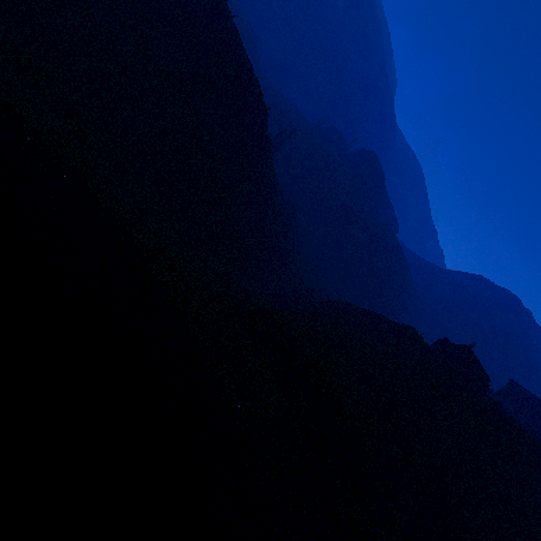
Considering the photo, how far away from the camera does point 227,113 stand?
89.5 ft

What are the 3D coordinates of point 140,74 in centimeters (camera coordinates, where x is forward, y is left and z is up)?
(2412, 667, 1008)

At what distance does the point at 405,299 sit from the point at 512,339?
26.0 m

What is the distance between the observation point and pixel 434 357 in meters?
26.5

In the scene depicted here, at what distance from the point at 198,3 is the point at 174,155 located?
481 inches

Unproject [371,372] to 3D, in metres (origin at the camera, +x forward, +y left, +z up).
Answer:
(22.15, -5.18, -5.23)

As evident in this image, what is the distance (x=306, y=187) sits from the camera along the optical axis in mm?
58414

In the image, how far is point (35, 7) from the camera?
2116cm

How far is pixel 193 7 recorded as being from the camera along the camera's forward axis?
1152 inches

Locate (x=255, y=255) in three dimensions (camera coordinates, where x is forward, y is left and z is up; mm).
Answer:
(31005, 927, 946)

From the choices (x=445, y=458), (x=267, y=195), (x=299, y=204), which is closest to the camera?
(x=445, y=458)

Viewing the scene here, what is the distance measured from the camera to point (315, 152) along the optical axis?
205 feet

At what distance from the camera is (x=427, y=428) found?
796 inches

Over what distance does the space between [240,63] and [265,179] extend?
801 centimetres

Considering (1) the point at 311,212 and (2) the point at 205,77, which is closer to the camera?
(2) the point at 205,77

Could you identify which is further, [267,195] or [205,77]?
[267,195]

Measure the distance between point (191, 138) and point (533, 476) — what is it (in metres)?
24.8

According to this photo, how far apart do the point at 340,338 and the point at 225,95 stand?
15.8 meters

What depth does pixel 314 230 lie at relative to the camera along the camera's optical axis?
54697 mm

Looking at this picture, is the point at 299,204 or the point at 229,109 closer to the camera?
the point at 229,109

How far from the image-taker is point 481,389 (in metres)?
27.9

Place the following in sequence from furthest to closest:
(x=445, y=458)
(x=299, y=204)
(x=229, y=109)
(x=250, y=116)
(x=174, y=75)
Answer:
(x=299, y=204), (x=250, y=116), (x=229, y=109), (x=174, y=75), (x=445, y=458)

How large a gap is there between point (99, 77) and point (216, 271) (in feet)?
35.6
